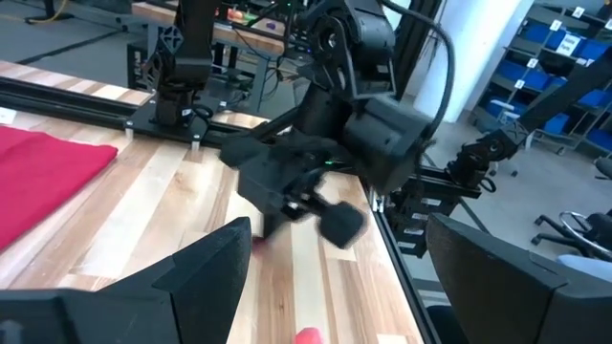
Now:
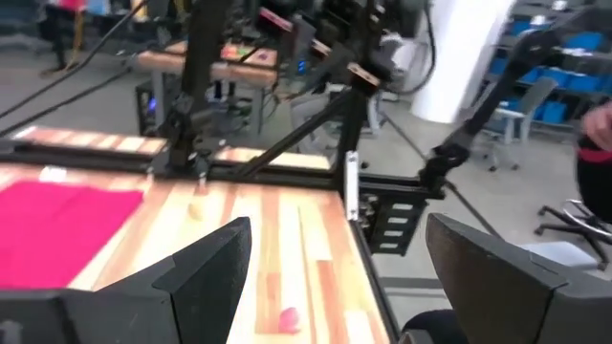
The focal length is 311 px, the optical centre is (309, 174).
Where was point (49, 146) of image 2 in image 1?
[2, 81]
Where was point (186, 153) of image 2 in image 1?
[178, 107]
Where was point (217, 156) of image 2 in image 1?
[216, 118]
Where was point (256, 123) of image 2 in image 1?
[257, 98]
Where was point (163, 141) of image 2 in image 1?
[151, 94]
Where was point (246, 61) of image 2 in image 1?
[253, 27]
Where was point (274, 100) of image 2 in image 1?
[277, 77]
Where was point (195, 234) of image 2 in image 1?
[180, 211]
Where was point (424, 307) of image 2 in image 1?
hidden
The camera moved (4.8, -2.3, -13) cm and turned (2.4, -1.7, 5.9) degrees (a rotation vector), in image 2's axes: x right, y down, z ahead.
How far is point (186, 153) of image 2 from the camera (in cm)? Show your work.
Same point in image 1: (178, 107)
Lens distortion: small
Without the rotation = (178, 107) rotated by (-2.4, 1.7, -5.9) degrees = (184, 134)
Parallax in y = 134 - 153 = -19 px
Pixels from centre = 134 - 174 = -40 px
Depth = (focal length * move down - pixels from centre * move ahead) / parallax = (311 * (-2.3) - (-40) * (-13)) / (-19) = (-715.3 - 520) / (-19) = -1235.3 / (-19) = 65.0 cm
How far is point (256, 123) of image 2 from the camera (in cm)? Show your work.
Same point in image 1: (257, 98)
Lens distortion: small
Without the rotation = (257, 98) rotated by (-2.4, 1.7, -5.9) degrees = (260, 117)
Parallax in y = 117 - 123 = -6 px, too small to triangulate
Depth ~ 222.0 cm
